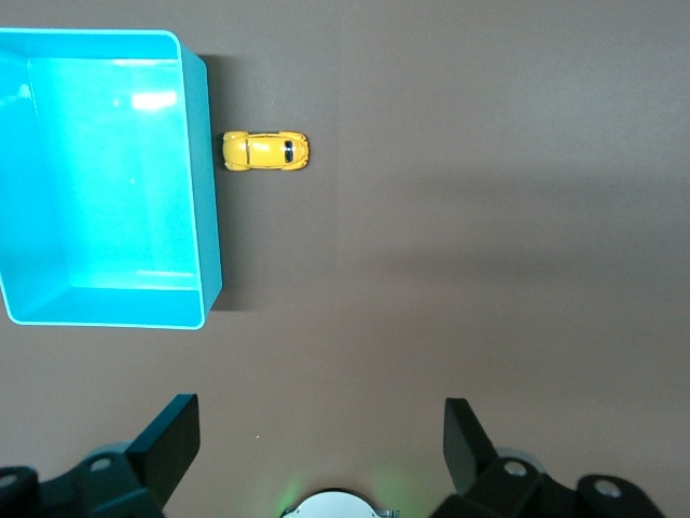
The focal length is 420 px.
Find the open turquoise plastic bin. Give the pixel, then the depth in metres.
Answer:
(206, 194), 0.505 metres

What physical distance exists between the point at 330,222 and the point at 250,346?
0.22 m

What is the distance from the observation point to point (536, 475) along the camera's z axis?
103 millimetres

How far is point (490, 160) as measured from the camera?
0.53 metres

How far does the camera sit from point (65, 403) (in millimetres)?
641

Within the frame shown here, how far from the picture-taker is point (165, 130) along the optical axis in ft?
1.73

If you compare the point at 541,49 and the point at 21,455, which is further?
the point at 21,455

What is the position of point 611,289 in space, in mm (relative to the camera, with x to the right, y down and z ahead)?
(366, 36, 575)

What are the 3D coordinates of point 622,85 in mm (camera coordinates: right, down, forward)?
(334, -216, 504)

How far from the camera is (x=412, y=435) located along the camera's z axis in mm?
646

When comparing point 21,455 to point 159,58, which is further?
point 21,455

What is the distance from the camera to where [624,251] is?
1.839 feet

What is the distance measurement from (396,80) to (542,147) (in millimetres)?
203

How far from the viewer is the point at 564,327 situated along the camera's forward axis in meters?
0.59

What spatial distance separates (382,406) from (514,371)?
20.3cm

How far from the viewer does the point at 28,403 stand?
64.2 centimetres

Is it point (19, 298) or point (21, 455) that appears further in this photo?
point (21, 455)

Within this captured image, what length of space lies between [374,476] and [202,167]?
1.750 feet
